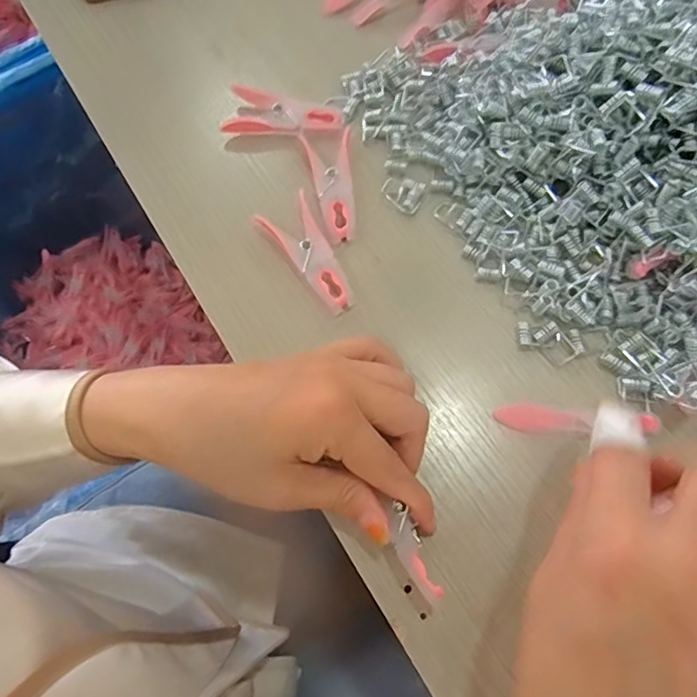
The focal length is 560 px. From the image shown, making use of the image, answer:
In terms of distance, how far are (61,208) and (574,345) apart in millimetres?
972

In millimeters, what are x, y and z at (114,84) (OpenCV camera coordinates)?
(-192, -217, 446)

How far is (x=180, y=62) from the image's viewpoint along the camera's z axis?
44.7 cm

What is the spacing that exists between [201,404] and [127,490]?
27.9 cm

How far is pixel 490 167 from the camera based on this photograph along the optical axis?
0.326 meters

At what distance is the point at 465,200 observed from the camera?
0.337m

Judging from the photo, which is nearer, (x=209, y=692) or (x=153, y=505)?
(x=209, y=692)

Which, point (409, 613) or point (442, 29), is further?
point (442, 29)

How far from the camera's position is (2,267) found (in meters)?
1.019

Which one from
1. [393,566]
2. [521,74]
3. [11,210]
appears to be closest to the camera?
[393,566]

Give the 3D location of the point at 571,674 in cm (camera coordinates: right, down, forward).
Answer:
(6.7, 9.8, 17.2)

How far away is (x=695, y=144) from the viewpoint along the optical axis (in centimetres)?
29.4

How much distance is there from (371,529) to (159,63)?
0.406 meters

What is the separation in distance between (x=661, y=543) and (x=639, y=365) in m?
0.140

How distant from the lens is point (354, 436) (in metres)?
0.241

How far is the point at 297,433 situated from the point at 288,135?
0.708 feet

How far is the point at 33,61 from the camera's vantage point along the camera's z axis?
83.6cm

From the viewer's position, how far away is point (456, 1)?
1.242 ft

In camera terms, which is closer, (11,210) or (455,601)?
(455,601)

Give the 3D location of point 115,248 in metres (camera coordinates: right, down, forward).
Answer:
(-0.430, -0.185, 1.017)

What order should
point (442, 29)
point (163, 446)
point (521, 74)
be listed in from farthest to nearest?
point (442, 29) → point (521, 74) → point (163, 446)

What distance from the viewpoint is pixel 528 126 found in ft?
1.030

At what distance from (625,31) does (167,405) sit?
31.1 cm
